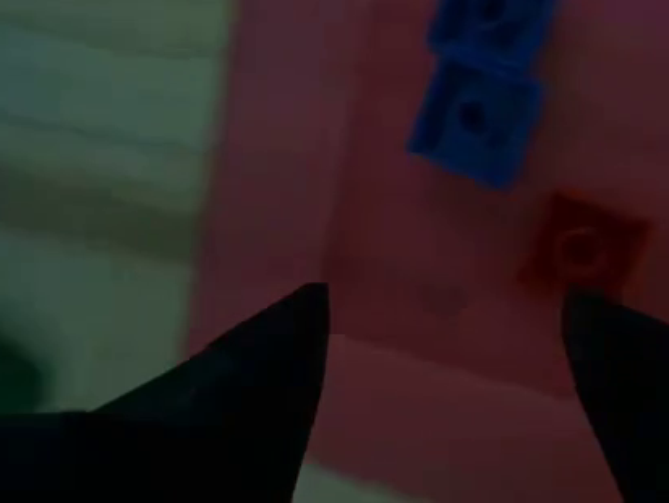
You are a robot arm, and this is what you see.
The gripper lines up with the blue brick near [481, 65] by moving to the right.
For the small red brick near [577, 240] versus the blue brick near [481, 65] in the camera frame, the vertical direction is down.
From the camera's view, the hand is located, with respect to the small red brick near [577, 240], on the left.
